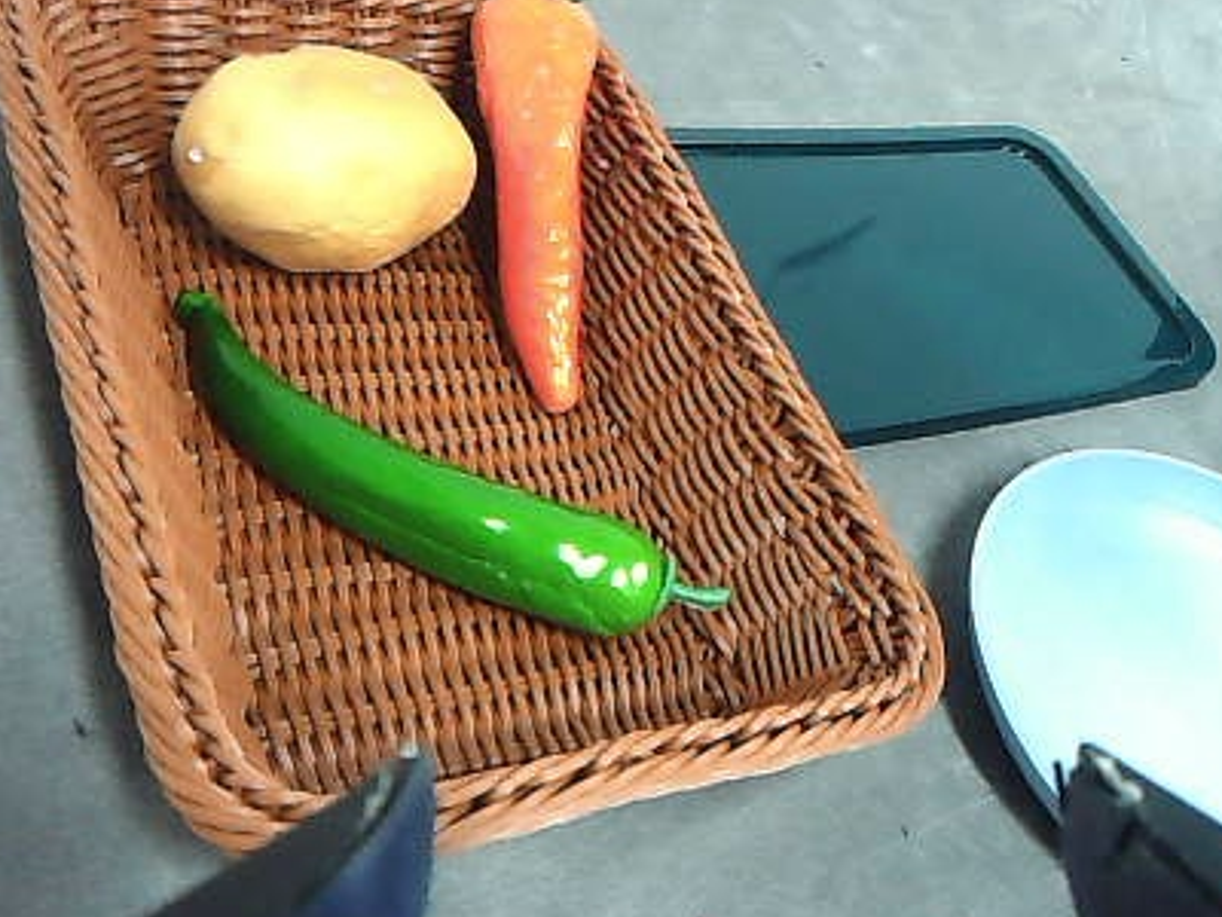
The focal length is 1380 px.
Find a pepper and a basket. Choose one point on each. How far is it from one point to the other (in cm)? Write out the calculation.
Pepper: pixel (569, 567), depth ≈ 35.9 cm
Basket: pixel (291, 658), depth ≈ 34.5 cm
Gap in the image plane ≈ 7.1 cm
Depth gap = 35.9 − 34.5 = 1.4 cm
Distance = √(gap in the image plane² + depth gap²) = √(7.1² + 1.4²) = 7.2 cm
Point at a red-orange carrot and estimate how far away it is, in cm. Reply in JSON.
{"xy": [536, 41], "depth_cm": 44.0}
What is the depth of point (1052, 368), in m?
0.565
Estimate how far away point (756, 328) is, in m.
0.414
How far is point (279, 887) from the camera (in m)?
0.100
